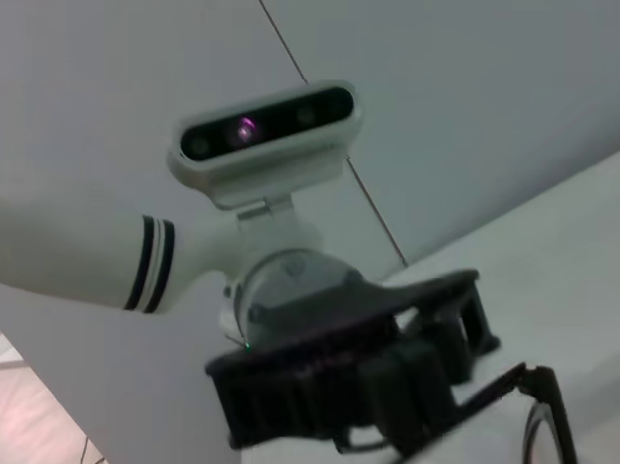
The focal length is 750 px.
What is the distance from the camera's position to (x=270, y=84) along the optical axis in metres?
0.734

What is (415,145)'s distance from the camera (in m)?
0.783

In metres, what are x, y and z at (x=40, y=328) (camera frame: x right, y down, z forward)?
(-0.263, 0.094, 0.761)

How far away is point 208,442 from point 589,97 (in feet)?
1.826

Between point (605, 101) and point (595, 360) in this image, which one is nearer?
point (595, 360)

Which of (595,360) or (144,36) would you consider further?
(144,36)

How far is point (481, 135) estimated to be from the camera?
2.603ft

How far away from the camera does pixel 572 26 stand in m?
0.767

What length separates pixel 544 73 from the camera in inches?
30.77

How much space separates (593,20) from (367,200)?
29.9cm

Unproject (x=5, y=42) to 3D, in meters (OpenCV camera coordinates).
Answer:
(-0.270, -0.169, 0.688)

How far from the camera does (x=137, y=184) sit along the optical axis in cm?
74.6

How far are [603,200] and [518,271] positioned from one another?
0.123m

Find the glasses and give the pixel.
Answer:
[539,381]

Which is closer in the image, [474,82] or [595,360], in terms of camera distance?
[595,360]

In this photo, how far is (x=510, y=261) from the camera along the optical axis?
28.96 inches

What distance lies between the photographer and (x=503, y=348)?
62.1cm

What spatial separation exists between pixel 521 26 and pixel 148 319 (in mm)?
483
